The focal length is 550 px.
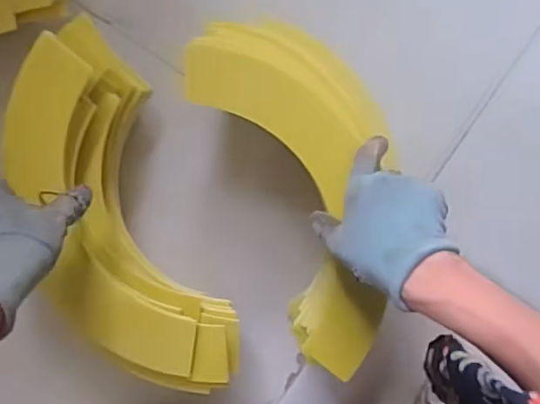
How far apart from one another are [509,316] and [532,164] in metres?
0.306

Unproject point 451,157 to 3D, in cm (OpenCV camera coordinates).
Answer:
(20.6, -5.1, 62.8)

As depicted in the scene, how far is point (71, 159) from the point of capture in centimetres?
51.6

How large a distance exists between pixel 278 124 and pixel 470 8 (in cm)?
31.1

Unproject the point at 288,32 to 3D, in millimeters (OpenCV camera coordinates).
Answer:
(19, -172, 564)

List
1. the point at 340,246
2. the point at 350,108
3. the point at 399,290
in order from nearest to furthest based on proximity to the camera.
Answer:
the point at 399,290
the point at 340,246
the point at 350,108

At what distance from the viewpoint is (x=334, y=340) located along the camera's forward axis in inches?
21.06

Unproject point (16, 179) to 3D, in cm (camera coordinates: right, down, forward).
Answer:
(-23.3, -2.0, 50.9)

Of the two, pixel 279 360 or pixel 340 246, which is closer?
pixel 340 246

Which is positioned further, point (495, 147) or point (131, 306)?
point (495, 147)

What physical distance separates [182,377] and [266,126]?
0.249m

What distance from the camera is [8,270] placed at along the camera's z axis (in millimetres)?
394

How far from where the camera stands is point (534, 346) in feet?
1.218

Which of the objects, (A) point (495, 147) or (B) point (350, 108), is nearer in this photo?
(B) point (350, 108)

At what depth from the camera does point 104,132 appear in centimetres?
54.2

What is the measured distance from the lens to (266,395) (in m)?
0.656

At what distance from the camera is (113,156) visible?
22.34 inches

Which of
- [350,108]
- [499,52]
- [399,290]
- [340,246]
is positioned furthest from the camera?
[499,52]

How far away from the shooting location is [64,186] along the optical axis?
0.514m

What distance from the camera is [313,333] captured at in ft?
1.770

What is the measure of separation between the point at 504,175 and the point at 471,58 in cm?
14.2

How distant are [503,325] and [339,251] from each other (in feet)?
0.481

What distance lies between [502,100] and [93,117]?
435 millimetres
